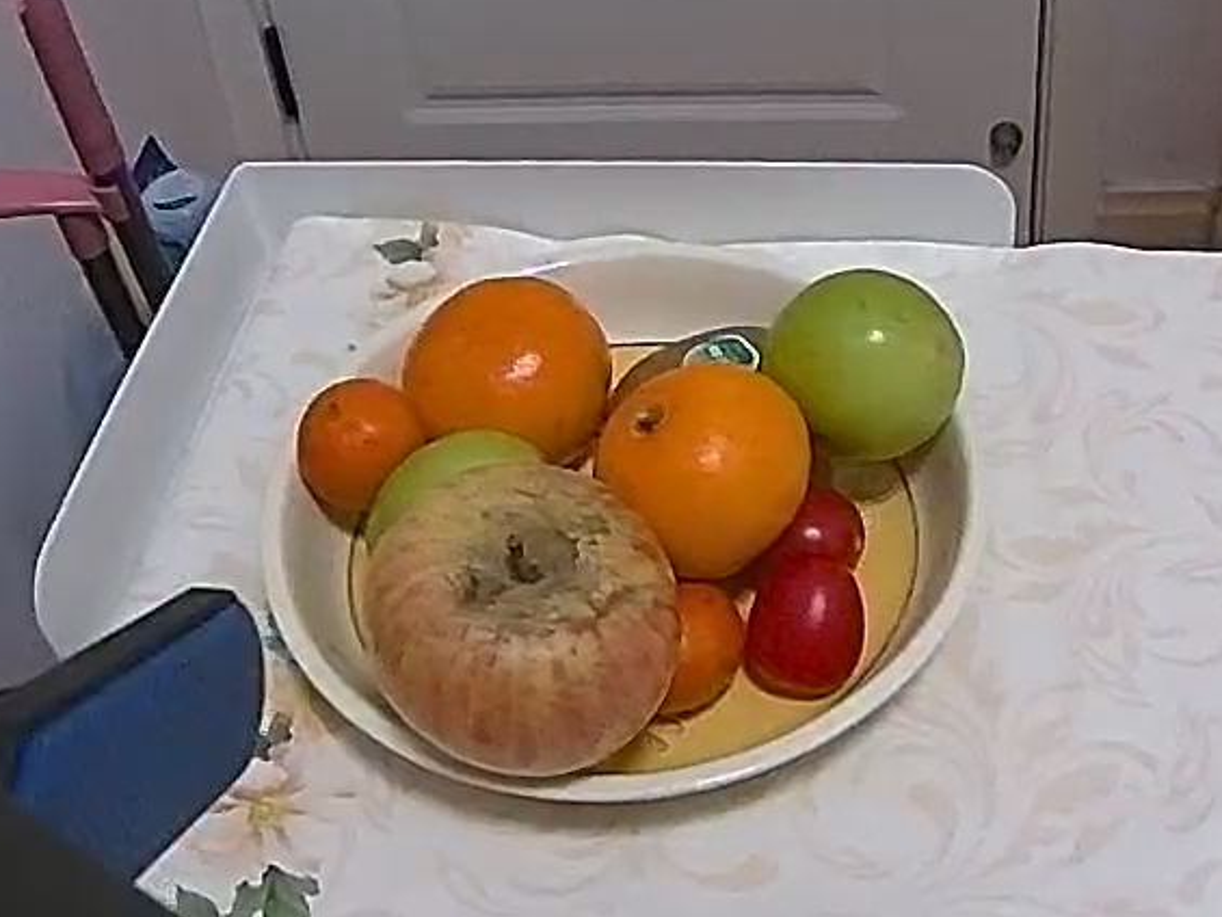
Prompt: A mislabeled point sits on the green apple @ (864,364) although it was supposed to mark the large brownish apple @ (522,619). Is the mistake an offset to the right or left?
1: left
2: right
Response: 2

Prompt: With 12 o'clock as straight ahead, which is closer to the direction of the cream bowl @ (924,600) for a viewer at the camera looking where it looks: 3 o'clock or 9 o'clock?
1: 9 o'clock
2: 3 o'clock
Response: 2

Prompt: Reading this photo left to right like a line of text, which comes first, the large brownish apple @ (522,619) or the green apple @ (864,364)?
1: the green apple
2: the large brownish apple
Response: 2

